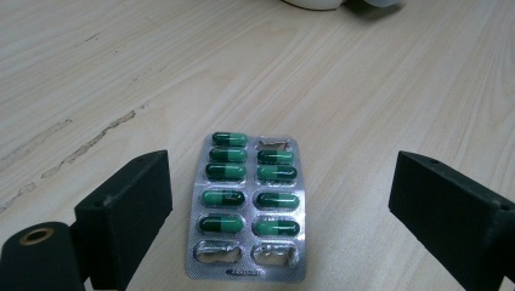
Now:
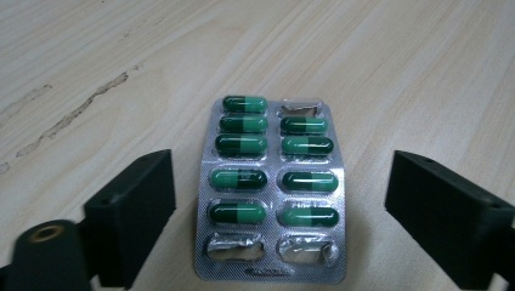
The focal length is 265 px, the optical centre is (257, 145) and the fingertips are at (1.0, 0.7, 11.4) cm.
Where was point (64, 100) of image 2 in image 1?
[82, 132]
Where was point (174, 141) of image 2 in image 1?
[172, 167]
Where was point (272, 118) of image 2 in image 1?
[251, 150]
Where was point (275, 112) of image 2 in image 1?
[253, 145]
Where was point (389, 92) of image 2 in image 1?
[345, 131]
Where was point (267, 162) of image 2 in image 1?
[246, 185]
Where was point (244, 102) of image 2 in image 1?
[229, 137]
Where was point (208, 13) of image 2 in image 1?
[202, 64]
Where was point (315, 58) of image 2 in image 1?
[287, 103]
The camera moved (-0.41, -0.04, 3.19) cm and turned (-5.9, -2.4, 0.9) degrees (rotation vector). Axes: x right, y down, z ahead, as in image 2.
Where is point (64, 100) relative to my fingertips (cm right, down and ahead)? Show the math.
In image 1: (82, 132)
Lens distortion: small
Without the rotation = (82, 132) rotated by (5.9, 2.4, -0.9) degrees = (96, 108)
Disparity in x = 96 - 64 = 32 px
Pixels from centre = 96 - 257 = -161 px
Depth = (focal length * move right - pixels from centre * move ahead) / disparity = (265 * (-0.41) - (-161) * 3.19) / 32 = (-108.65 - (-513.59)) / 32 = 404.94 / 32 = 12.7 cm
Right of the camera: about -9.4 cm
Down from the camera: about -2.2 cm
From the fingertips = (right, down, depth) - fingertips = (-9.4, -2.2, 12.7) - (1.0, 0.7, 11.4) = (-10.4, -2.9, 1.3) cm
Between the fingers? no
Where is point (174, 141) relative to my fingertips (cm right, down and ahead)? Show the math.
In image 1: (172, 167)
Lens distortion: small
Without the rotation = (172, 167) rotated by (5.9, 2.4, -0.9) degrees = (184, 141)
Disparity in x = 184 - 174 = 10 px
Pixels from centre = 184 - 257 = -73 px
Depth = (focal length * move right - pixels from centre * move ahead) / disparity = (265 * (-0.41) - (-73) * 3.19) / 10 = (-108.65 - (-232.87)) / 10 = 124.22 / 10 = 12.4 cm
Right of the camera = (x - centre x) * depth / focal length = (174 - 257) * 12.4 / 265 = -3.9 cm
Down from the camera = (y - centre y) * depth / focal length = (141 - 145) * 12.4 / 265 = -0.2 cm
From the fingertips = (right, down, depth) - fingertips = (-3.9, -0.2, 12.4) - (1.0, 0.7, 11.4) = (-4.9, -0.9, 1.0) cm
Between the fingers? maybe
